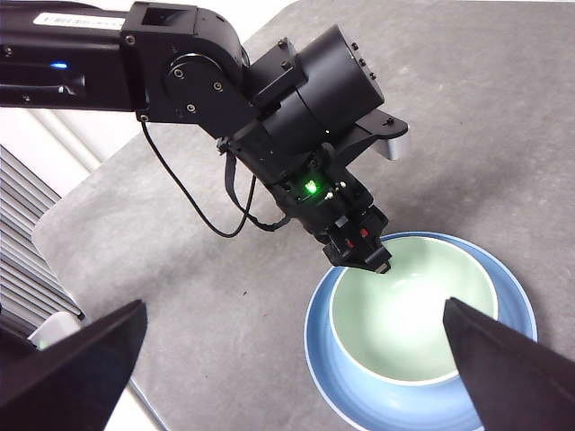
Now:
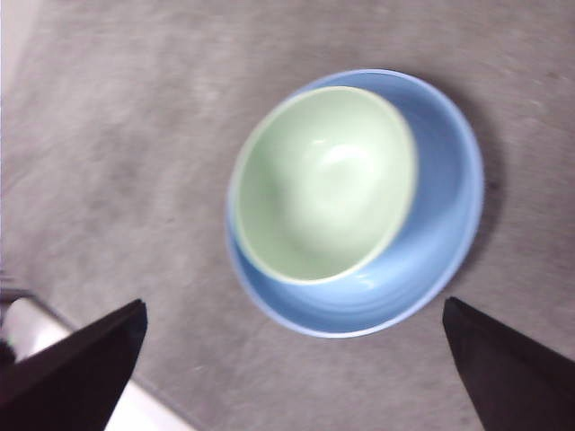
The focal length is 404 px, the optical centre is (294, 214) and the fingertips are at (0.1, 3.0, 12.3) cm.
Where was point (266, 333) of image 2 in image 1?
[309, 422]
